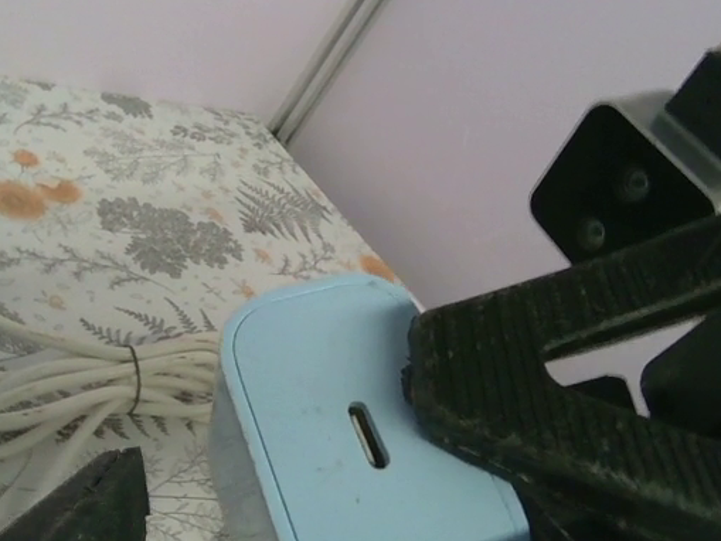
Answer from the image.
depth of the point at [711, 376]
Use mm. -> 126 millimeters
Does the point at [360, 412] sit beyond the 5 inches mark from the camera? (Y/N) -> N
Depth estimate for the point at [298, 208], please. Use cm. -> 65.5 centimeters
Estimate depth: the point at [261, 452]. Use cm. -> 6.8 centimeters
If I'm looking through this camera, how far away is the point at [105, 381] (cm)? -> 31.8 centimeters
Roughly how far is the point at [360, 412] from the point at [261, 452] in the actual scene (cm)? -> 1.3 centimeters
